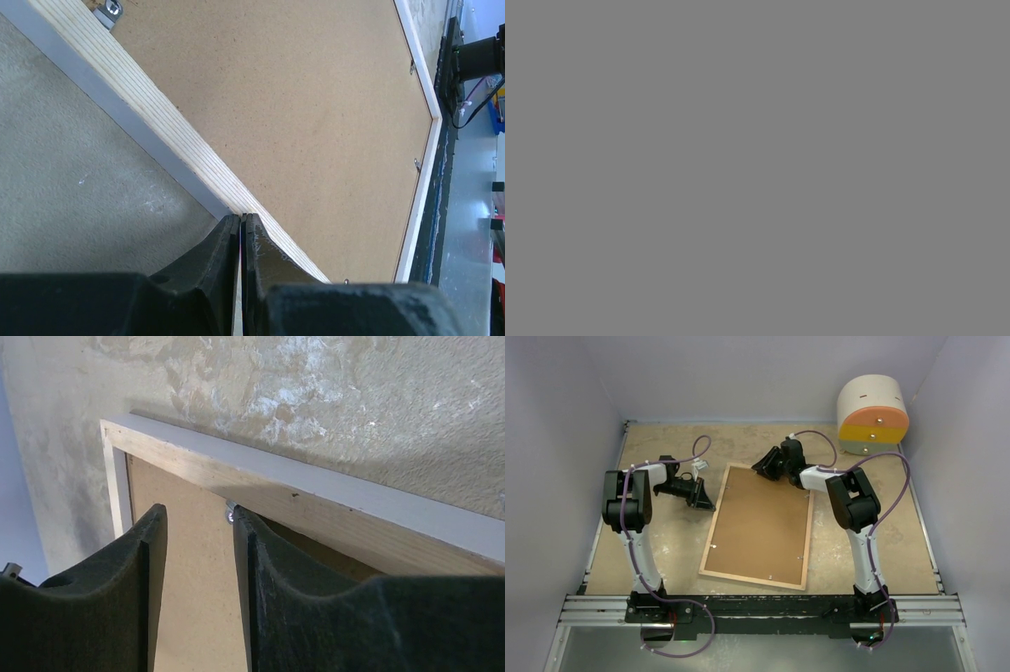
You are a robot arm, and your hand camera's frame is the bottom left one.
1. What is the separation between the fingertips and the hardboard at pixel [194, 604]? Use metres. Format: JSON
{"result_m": 0.078}
